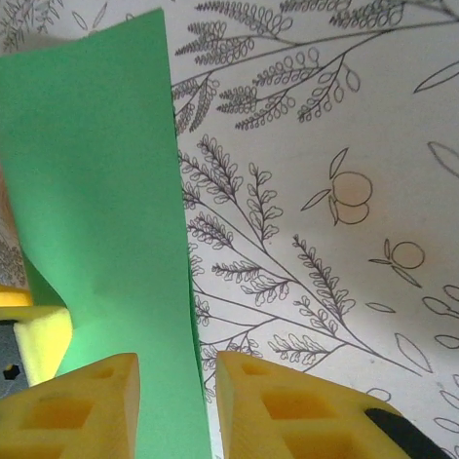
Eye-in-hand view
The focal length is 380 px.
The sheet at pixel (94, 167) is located 8.8 centimeters from the end effector's fingertips.
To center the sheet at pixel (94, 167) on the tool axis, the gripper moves 3.2 centimeters to the left and 2.9 centimeters up.
